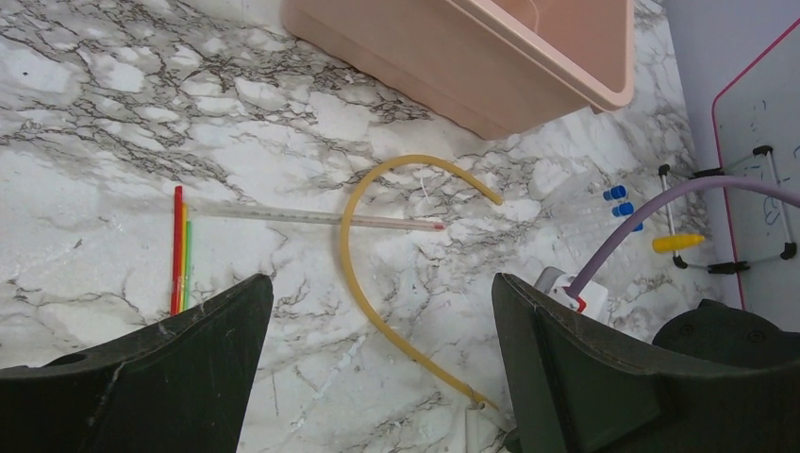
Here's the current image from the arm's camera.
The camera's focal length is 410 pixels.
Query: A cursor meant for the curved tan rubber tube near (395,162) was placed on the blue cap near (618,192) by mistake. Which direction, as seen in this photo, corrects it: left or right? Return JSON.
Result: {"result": "left"}
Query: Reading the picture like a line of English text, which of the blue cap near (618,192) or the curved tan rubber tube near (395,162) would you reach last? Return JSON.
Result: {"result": "the blue cap"}
